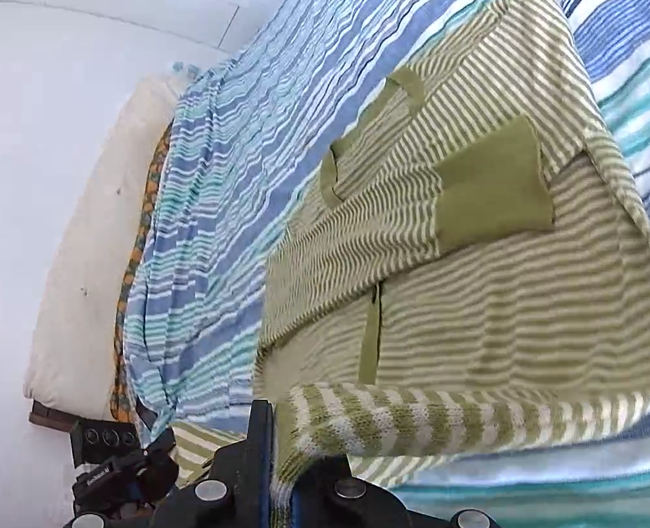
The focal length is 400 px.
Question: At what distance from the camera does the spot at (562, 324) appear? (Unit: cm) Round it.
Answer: approx. 16 cm

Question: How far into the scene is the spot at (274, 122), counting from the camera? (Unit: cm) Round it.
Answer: approx. 84 cm

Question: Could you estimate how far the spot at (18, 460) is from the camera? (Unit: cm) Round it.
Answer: approx. 103 cm

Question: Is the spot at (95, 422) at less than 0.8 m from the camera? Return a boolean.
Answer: true

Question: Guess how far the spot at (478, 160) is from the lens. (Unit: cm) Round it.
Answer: approx. 25 cm

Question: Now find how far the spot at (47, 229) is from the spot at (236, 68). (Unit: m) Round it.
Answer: approx. 1.06 m

